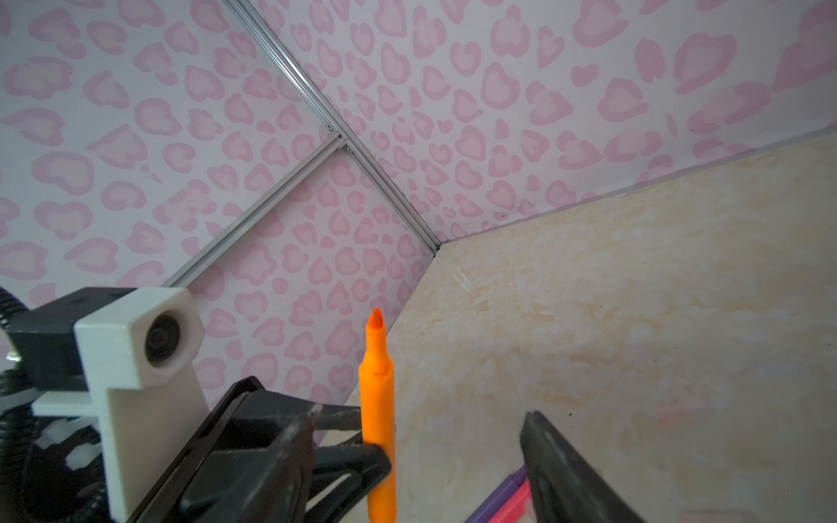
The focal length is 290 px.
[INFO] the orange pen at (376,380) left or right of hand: left
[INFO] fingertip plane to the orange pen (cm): 2.4
